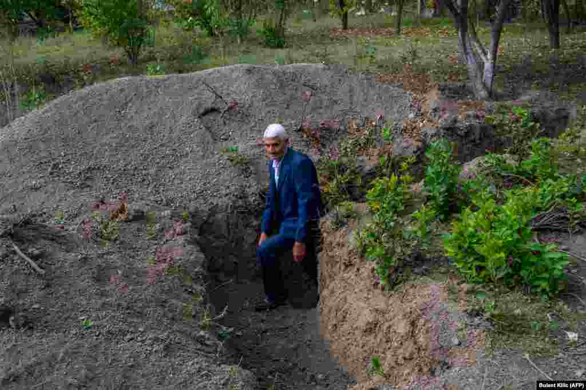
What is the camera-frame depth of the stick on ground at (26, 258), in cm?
366.4
